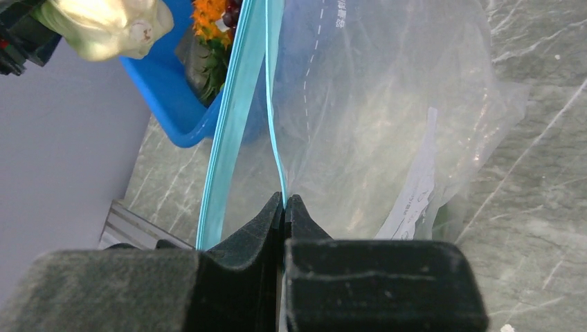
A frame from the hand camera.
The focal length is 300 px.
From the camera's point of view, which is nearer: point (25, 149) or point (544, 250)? point (544, 250)
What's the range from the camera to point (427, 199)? 32.7 centimeters
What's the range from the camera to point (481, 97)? 31.8 centimeters
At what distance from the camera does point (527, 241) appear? 28.3 centimeters
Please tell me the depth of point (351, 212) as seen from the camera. 36.0 centimeters
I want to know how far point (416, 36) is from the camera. 34.5 centimeters
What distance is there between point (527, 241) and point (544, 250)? 1.4 centimeters
